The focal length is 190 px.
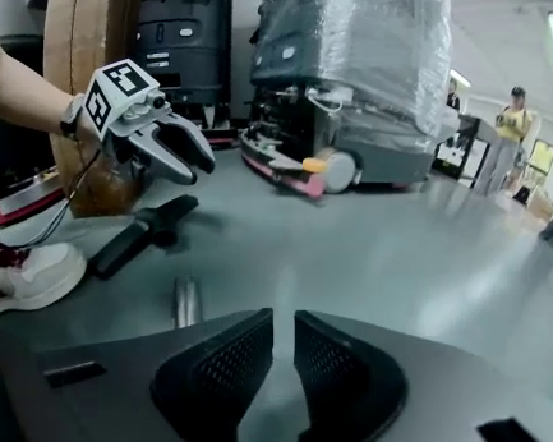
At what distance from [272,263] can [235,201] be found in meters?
0.23

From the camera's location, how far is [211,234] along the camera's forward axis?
0.37 metres

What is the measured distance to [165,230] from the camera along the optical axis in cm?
30.6

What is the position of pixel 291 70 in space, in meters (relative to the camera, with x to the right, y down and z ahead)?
(0.042, -0.441, 0.478)

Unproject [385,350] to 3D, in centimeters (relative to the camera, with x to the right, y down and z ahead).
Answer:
(4.1, 5.0, 6.0)

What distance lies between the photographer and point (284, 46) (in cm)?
47.6

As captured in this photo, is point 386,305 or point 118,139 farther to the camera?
point 386,305

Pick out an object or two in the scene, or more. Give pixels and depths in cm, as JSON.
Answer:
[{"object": "wrapped machine", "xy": [351, 41], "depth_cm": 35.6}, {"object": "wand", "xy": [185, 303], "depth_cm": 22.9}, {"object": "nozzle", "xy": [136, 234], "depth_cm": 29.3}]

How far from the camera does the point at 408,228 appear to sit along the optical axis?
18.98 inches

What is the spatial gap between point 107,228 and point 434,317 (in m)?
0.64

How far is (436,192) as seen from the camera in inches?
32.72

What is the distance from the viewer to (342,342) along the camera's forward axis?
71 millimetres

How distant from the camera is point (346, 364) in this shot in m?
0.07

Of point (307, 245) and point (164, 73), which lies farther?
point (164, 73)

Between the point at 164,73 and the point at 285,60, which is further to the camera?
the point at 164,73

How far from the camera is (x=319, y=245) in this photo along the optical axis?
1.241 feet

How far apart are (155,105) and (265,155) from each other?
1.262 ft

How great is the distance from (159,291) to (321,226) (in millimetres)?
344
